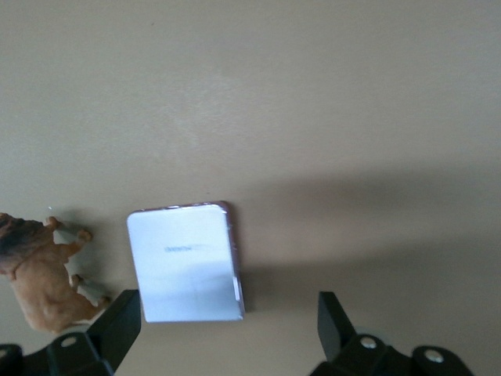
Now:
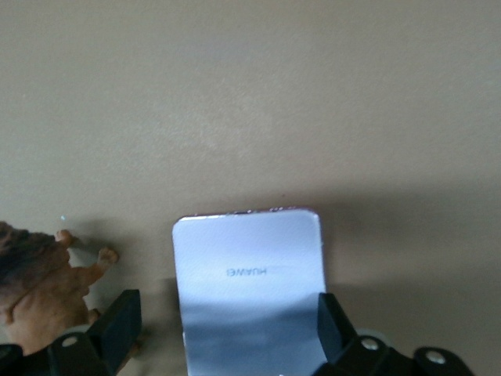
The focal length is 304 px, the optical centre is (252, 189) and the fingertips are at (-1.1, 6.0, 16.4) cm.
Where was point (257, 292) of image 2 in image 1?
[186, 262]
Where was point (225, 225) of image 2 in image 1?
[161, 217]
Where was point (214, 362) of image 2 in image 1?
[163, 312]
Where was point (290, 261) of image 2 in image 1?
[206, 241]
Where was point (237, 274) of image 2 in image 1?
[172, 251]
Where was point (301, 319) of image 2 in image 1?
[216, 280]
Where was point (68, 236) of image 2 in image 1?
[54, 221]
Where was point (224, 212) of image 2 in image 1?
[161, 208]
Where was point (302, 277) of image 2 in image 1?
[214, 252]
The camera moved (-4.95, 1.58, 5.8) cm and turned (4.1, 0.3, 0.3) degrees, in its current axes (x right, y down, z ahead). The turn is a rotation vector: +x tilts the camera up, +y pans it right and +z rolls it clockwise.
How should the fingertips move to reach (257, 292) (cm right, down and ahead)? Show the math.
Match in image 1: (186, 262)
Lens distortion: small
Corrected for the turn = (186, 262) rotated by (-4.1, -0.3, -0.3) degrees = (183, 286)
Shift in x = 183 - 257 = -74 px
Pixels from centre = 183 - 252 = -69 px
Depth = (focal length × move right - pixels from centre × move ahead) / shift = (304 × (-4.95) - (-69) × 5.8) / (-74) = (-1504.8 - (-400.2)) / (-74) = -1104.6 / (-74) = 14.9 cm
Right of the camera = (x - centre x) × depth / focal length = (257 - 252) × 14.9 / 304 = 0.2 cm
Down from the camera = (y - centre y) × depth / focal length = (292 - 189) × 14.9 / 304 = 5.0 cm
Offset = (right, down, depth) - fingertips = (0.2, 5.0, 14.9) - (-1.1, 6.0, 16.4) = (1.3, -1.0, -1.5) cm
Would the fingertips close on that exact spot? maybe
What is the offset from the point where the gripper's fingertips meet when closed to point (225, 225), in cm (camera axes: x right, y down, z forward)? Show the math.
Match in image 1: (161, 217)
Lens distortion: small
Corrected for the turn = (161, 217) rotated by (-4.1, -0.3, -0.3) degrees = (159, 240)
Shift in x = 159 - 225 = -66 px
Pixels from centre = 159 - 252 = -93 px
Depth = (focal length × move right - pixels from centre × move ahead) / shift = (304 × (-4.95) - (-93) × 5.8) / (-66) = (-1504.8 - (-539.4)) / (-66) = -965.4 / (-66) = 14.6 cm
Right of the camera = (x - centre x) × depth / focal length = (225 - 252) × 14.6 / 304 = -1.3 cm
Down from the camera = (y - centre y) × depth / focal length = (225 - 189) × 14.6 / 304 = 1.7 cm
Offset = (right, down, depth) - fingertips = (-1.3, 1.7, 14.6) - (-1.1, 6.0, 16.4) = (-0.2, -4.3, -1.8) cm
Would the fingertips close on that exact spot? no
